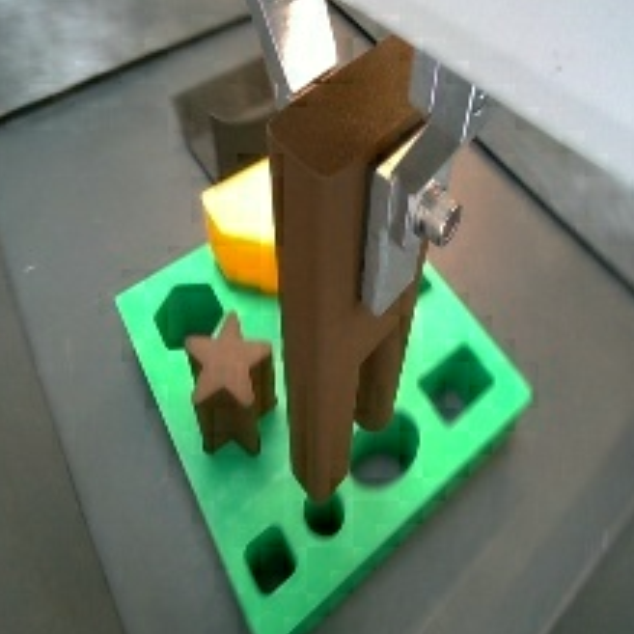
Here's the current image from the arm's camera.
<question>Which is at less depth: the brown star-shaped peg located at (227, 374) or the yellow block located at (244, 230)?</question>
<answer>brown star-shaped peg</answer>
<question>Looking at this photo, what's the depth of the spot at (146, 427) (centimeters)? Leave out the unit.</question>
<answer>35.9</answer>
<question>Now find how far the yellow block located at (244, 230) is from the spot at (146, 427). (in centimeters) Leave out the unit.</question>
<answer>14.5</answer>
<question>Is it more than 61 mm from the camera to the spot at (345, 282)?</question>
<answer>Yes.</answer>
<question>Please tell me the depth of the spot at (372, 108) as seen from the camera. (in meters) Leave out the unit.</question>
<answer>0.124</answer>
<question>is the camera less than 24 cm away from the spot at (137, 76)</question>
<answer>No.</answer>
